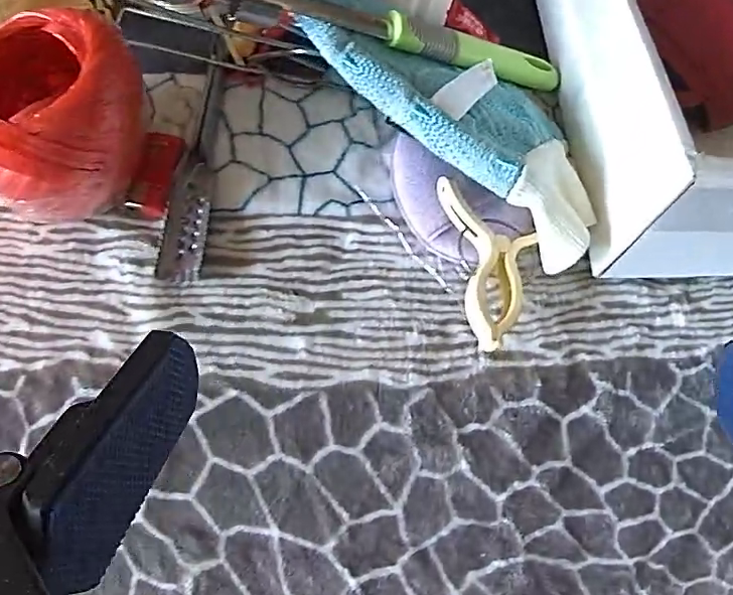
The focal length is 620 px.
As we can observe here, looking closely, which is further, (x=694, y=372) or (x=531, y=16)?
(x=531, y=16)

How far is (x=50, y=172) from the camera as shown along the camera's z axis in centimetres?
23.9

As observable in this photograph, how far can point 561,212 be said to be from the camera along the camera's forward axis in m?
0.264

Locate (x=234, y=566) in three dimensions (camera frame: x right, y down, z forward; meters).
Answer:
(-0.059, 0.119, 0.250)

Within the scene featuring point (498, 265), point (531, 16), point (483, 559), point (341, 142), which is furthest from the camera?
point (531, 16)

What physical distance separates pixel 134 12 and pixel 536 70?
0.823 feet

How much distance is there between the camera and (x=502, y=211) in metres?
0.298

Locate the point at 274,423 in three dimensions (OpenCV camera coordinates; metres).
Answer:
(-0.042, 0.057, 0.275)

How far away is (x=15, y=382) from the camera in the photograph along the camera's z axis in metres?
0.266

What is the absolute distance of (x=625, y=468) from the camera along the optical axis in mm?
278

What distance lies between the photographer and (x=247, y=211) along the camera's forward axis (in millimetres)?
309

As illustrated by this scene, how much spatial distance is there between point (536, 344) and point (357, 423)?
0.311ft

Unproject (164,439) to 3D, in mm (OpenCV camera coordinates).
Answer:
(-36, 26, 105)

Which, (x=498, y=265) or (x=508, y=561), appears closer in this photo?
(x=508, y=561)

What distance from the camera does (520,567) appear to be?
0.258 metres

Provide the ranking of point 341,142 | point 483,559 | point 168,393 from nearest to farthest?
1. point 168,393
2. point 483,559
3. point 341,142

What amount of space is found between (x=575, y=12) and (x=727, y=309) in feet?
0.635

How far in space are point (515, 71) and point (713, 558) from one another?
28.5 cm

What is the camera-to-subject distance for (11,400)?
0.262 metres

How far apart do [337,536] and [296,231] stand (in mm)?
148

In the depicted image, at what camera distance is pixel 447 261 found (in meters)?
0.310

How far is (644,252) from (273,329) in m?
0.179
